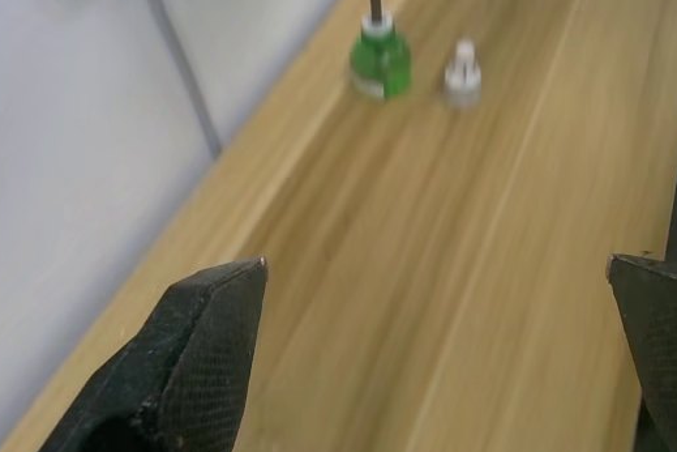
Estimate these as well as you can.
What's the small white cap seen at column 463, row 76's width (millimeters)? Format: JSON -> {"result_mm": 24}
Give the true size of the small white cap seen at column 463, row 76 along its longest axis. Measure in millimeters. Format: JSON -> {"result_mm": 46}
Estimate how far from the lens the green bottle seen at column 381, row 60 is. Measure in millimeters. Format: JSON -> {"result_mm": 349}
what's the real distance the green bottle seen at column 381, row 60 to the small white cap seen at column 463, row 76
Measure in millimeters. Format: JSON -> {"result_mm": 57}
